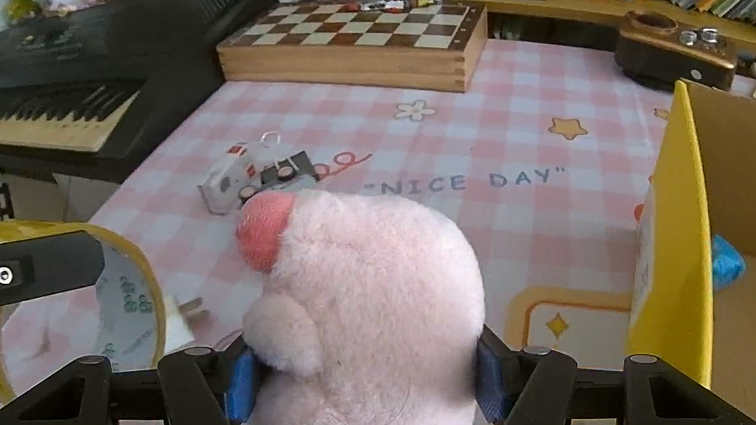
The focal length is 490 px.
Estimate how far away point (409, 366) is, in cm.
10.4
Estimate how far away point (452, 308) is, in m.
0.111
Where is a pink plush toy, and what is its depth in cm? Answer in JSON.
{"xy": [373, 315], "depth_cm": 10.6}
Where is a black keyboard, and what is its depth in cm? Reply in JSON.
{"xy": [63, 106], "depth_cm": 57.0}
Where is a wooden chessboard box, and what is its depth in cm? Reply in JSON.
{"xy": [359, 43], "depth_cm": 47.7}
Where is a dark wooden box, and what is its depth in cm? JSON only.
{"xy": [672, 57], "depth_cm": 40.8}
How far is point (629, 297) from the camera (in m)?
0.271
